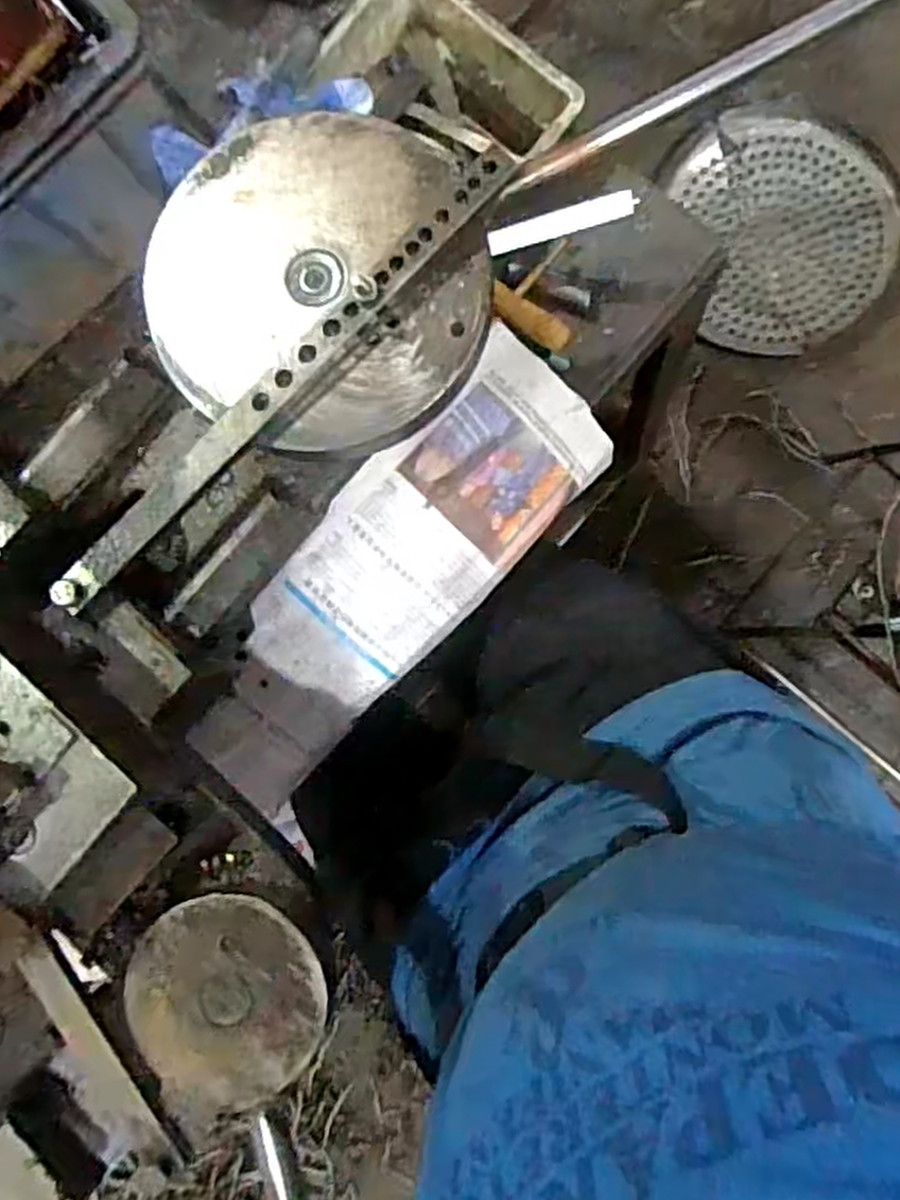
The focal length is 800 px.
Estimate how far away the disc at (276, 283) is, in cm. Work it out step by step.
Opposite edges: (142, 283), (492, 283)
Physical size ~ 19.5 cm
Size in pixels = 492 - 142 = 350 px
Depth = focal length * physical size / size in pixels = 800 * 19.5 / 350 = 44.6 cm
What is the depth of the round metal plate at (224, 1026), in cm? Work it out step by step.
Opposite edges: (205, 894), (205, 1130)
Physical size ~ 11.6 cm
Size in pixels = 1130 - 894 = 236 px
Depth = focal length * physical size / size in pixels = 800 * 11.6 / 236 = 39.3 cm
